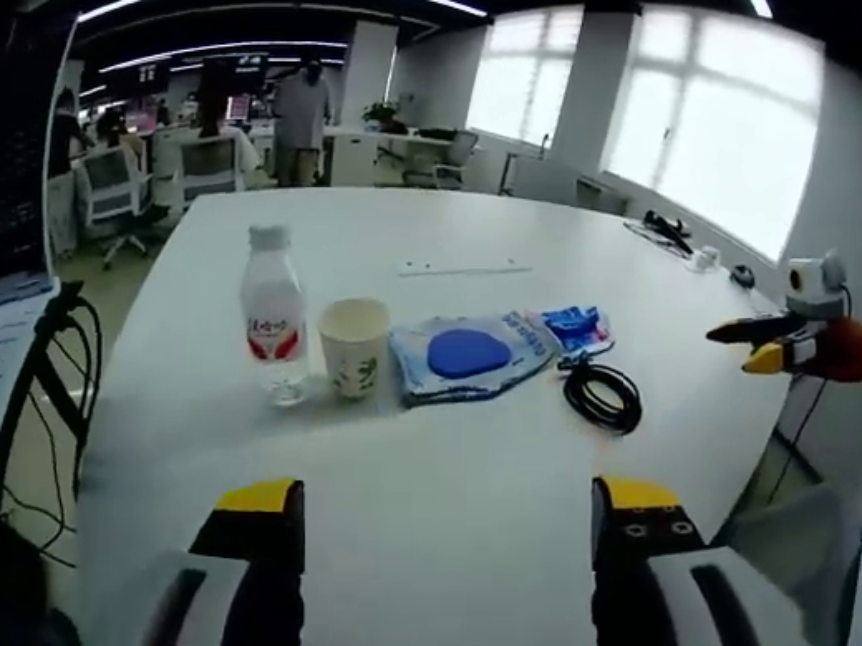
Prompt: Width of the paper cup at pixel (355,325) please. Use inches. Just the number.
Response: 2.2

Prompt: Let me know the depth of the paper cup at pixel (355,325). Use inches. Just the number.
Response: 12.2

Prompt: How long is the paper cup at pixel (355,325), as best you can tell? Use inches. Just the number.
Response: 3.8

